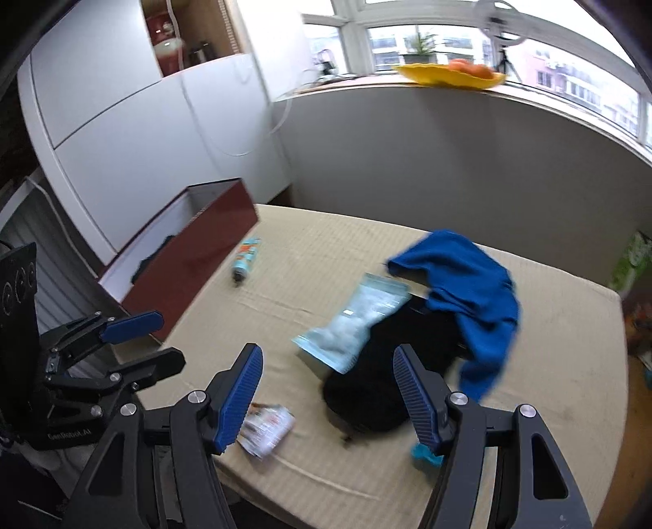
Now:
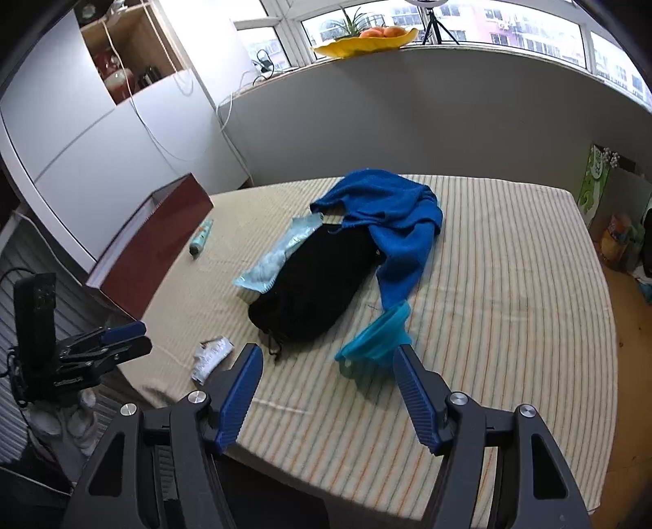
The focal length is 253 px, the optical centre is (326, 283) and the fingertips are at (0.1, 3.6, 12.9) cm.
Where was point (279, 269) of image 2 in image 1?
[360, 346]
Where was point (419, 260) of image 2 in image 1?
[500, 364]
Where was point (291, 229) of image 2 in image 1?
[366, 289]
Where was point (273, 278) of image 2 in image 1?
[351, 355]
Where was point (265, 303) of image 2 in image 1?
[345, 388]
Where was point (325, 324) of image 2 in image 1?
[402, 416]
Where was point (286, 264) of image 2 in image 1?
[369, 342]
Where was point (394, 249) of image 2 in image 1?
[482, 350]
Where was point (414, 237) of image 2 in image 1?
[500, 339]
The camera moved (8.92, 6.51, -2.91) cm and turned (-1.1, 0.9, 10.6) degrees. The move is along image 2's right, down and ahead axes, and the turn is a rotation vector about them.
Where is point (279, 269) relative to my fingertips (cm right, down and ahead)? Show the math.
Same point in image 1: (360, 346)
Lens distortion: small
Without the rotation = (360, 346) rotated by (1.1, -0.9, -10.6) degrees = (366, 334)
Parallax in x = 366 − 279 = 87 px
Pixels from centre = 366 − 326 = 40 px
Depth = (focal length × move right − pixels from centre × move ahead) ÷ parallax = (253 × 8.92 − 40 × (-2.91)) ÷ 87 = (2256.76 − (-116.4)) ÷ 87 = 2373.16 ÷ 87 = 27.3 cm
Right of the camera = (x − centre x) × depth ÷ focal length = (279 − 326) × 27.3 ÷ 253 = -5.1 cm
Down from the camera = (y − centre y) × depth ÷ focal length = (269 − 283) × 27.3 ÷ 253 = -1.5 cm
Offset = (right, down, depth) − fingertips = (-5.1, -1.5, 27.3) − (0.1, 3.6, 12.9) = (-5.2, -5.1, 14.4) cm
Between the fingers? no
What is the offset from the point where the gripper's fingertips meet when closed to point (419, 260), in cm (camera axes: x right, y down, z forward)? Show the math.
Same point in image 1: (500, 364)
Lens distortion: too large to triangulate
Depth by eye ≈ 22.6 cm
Right of the camera ≈ 8.8 cm
Down from the camera ≈ -2.2 cm
Offset = (right, down, depth) − fingertips = (8.8, -2.2, 22.6) − (0.1, 3.6, 12.9) = (8.7, -5.8, 9.7) cm
Between the fingers? no
